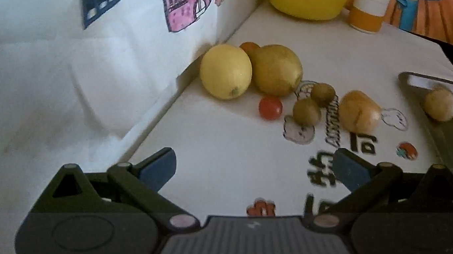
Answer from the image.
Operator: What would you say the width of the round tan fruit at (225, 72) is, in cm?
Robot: Approximately 5 cm.
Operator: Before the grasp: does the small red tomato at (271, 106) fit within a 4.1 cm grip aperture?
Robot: Yep
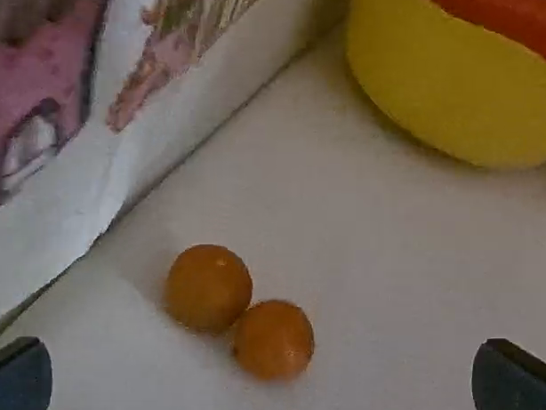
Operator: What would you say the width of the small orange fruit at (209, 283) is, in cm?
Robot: Approximately 3 cm.
